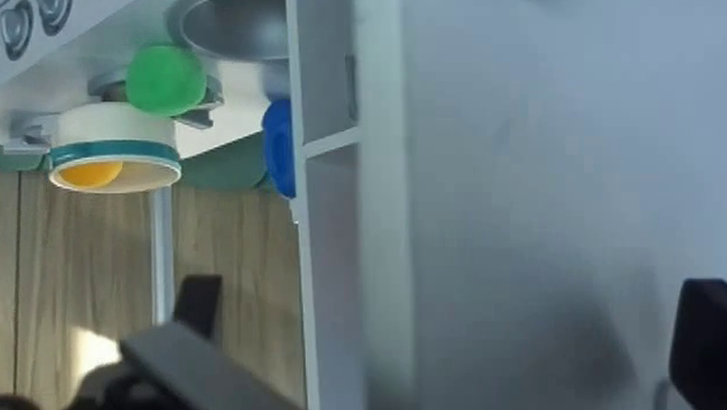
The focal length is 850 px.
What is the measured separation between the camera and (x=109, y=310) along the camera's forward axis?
254.5 cm

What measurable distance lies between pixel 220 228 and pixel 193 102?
1.989m

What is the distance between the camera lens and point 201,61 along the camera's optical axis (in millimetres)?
727

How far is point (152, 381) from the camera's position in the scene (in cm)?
10.9

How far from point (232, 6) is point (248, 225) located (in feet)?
6.833

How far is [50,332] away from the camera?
2401 millimetres

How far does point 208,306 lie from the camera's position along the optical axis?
0.136m

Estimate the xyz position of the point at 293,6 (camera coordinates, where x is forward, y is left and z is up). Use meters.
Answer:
(0.516, 0.043, 0.122)

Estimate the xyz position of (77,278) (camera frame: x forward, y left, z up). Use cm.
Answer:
(246.9, 85.3, -22.1)

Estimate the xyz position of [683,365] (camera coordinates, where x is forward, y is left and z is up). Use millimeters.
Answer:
(165, -59, -30)

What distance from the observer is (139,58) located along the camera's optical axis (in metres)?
0.709

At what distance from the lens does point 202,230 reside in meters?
2.643

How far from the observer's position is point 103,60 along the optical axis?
742 mm

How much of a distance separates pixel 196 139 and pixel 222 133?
0.029 m

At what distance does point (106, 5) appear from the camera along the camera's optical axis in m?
0.666
